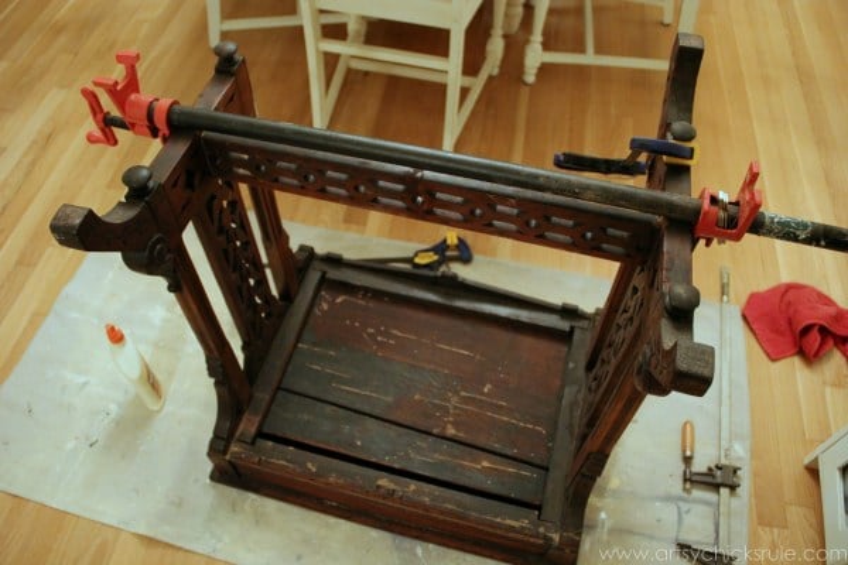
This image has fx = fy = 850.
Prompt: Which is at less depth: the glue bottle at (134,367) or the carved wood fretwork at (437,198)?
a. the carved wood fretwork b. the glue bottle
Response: a

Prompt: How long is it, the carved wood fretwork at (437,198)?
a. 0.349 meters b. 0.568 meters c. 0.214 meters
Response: b

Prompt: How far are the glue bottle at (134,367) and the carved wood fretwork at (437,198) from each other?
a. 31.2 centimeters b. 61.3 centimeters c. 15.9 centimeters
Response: b

